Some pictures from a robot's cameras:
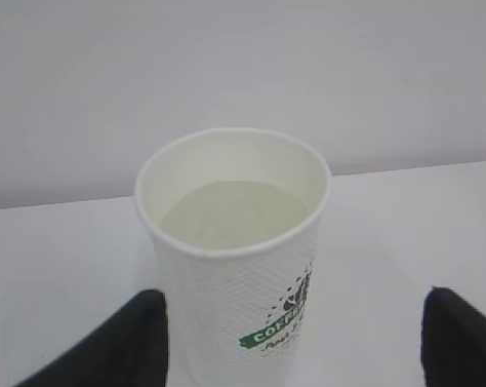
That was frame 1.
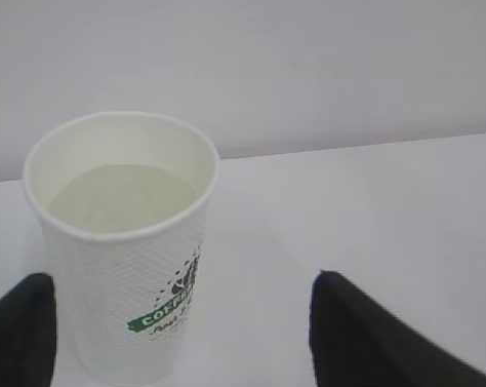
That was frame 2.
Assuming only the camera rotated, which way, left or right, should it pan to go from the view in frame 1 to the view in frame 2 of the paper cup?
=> Right
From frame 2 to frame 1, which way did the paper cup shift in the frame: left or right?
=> Right
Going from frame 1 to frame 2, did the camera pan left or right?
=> Right
